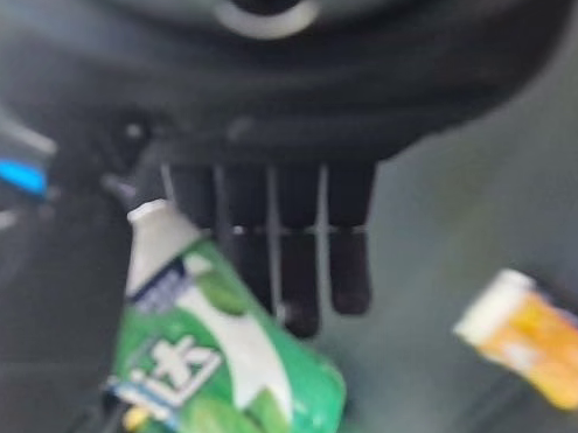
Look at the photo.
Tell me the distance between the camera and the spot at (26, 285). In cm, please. 6.1 cm.
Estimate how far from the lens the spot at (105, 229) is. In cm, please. 7.1 cm.
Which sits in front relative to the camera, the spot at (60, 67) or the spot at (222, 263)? The spot at (60, 67).
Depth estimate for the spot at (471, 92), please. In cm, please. 6.0 cm.
